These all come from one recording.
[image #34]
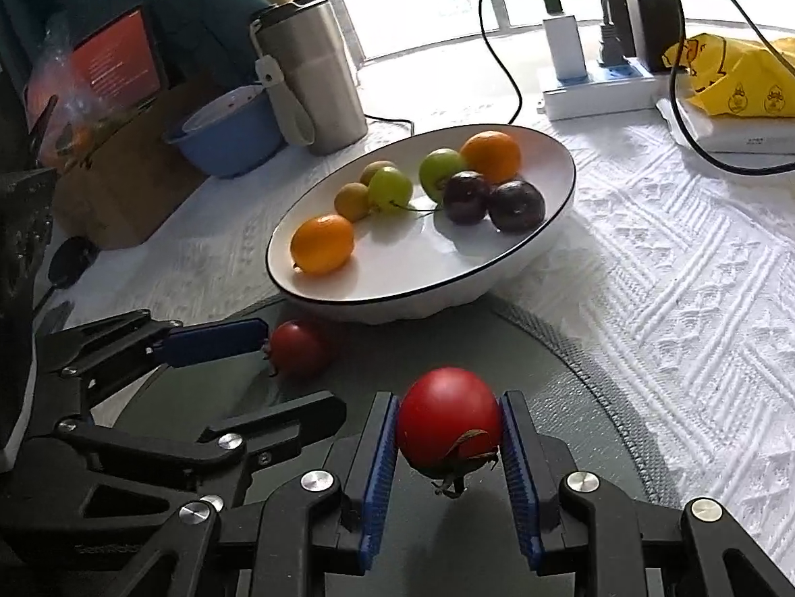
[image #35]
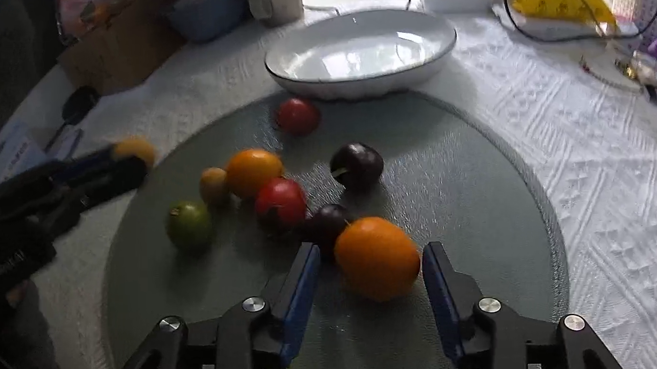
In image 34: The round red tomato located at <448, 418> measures 3.1 cm across.
